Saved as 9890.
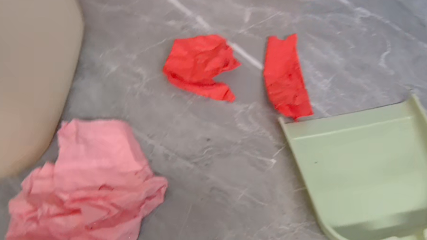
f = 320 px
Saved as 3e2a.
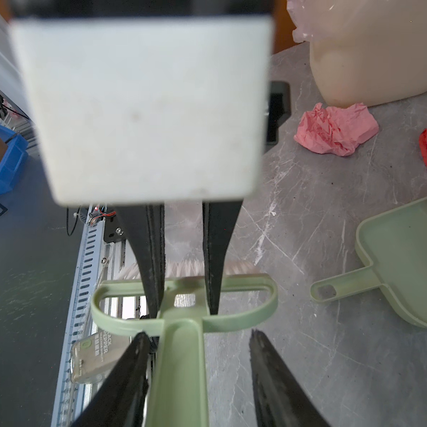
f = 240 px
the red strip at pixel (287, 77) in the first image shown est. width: 38 mm.
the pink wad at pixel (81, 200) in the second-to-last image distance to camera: 219 mm.
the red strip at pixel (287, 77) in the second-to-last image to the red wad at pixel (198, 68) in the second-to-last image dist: 81 mm.
